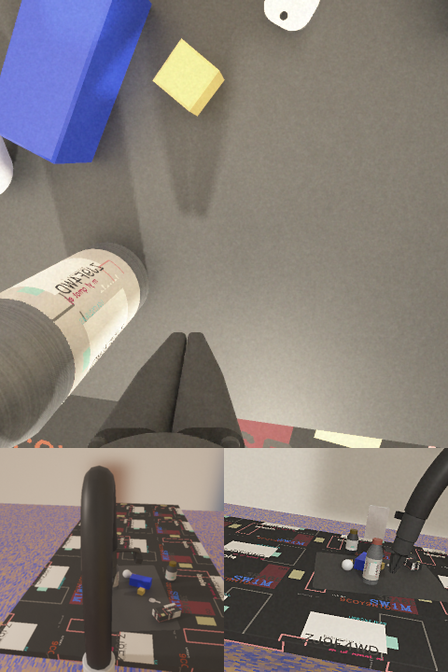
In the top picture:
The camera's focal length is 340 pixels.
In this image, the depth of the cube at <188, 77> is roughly 15.4 centimetres.
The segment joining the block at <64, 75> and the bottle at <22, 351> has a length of 11.4 centimetres.
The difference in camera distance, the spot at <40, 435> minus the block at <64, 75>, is 9.2 centimetres.
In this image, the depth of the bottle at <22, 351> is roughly 10.4 centimetres.
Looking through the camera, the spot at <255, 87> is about 17.2 centimetres away.
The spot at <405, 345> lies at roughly 19.0 centimetres from the camera.
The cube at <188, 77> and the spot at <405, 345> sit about 18.2 centimetres from each other.
